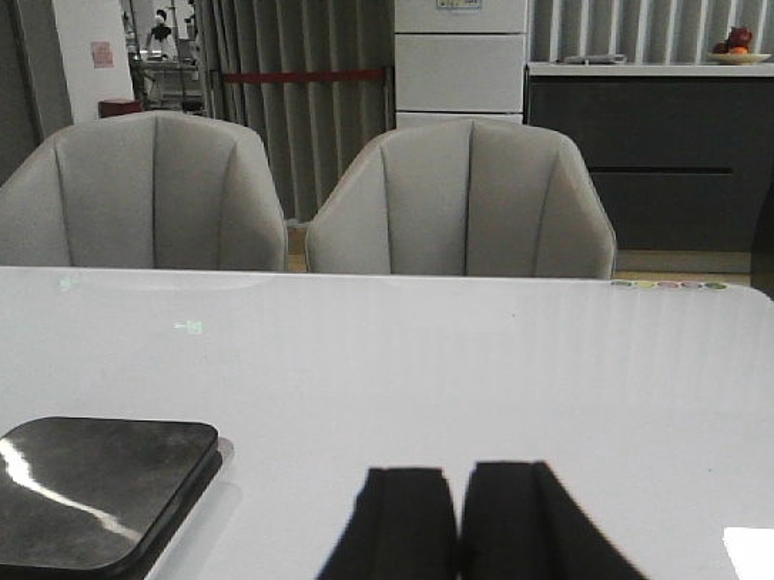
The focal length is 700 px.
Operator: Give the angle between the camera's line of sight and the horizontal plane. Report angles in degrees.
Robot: 19
